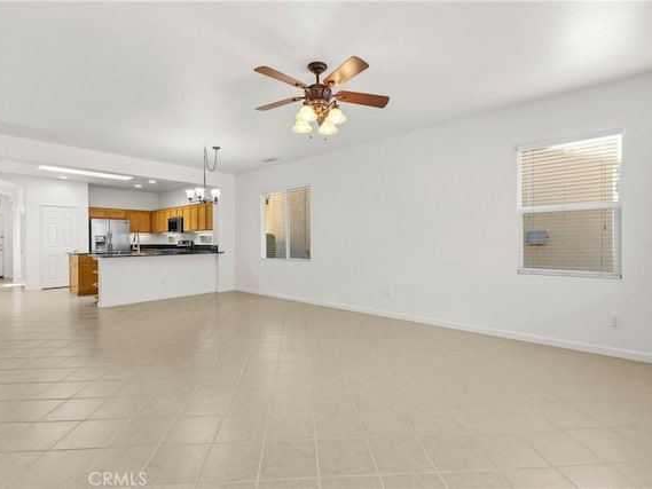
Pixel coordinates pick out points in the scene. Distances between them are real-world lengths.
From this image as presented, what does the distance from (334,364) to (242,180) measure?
18.1 ft

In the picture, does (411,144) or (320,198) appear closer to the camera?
(411,144)

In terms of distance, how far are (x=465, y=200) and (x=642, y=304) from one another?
2.01m

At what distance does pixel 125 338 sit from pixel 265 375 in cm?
219

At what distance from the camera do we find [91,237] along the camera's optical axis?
28.0 feet

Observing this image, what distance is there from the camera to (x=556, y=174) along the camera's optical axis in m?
3.86

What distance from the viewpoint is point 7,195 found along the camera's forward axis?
8.94 metres

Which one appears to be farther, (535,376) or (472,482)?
(535,376)

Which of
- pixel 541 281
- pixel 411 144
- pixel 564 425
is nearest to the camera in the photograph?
pixel 564 425

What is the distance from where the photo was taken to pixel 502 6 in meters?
2.31

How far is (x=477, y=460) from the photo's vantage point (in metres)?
1.83

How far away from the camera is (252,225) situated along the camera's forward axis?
7374 millimetres

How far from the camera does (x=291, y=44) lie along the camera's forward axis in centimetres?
263

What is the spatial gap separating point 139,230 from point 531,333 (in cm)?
995

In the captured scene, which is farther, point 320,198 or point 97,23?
point 320,198

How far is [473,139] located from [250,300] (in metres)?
4.76

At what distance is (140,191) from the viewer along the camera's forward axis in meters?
9.70

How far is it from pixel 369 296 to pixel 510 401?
9.75 feet

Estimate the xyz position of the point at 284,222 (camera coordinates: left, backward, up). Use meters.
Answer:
(0.88, -6.86, 0.46)

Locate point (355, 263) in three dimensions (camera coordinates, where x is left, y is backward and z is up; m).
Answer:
(-0.49, -5.57, -0.33)

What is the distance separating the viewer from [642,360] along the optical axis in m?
3.32

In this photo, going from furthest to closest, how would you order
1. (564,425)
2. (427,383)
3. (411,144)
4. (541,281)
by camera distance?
(411,144) > (541,281) > (427,383) > (564,425)

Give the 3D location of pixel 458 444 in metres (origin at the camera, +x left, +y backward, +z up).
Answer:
(-0.78, -1.97, -1.19)
